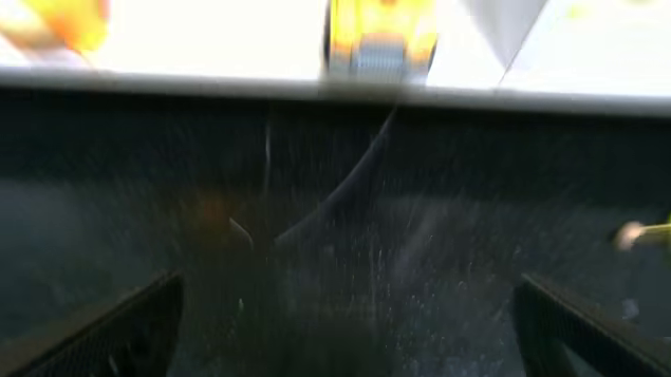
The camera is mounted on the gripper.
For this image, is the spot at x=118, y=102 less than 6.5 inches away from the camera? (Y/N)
N.

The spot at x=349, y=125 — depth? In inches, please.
13

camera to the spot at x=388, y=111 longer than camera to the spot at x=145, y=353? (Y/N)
Y.

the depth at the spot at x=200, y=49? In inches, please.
9

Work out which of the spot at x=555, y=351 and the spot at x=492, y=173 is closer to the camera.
spot at x=555, y=351

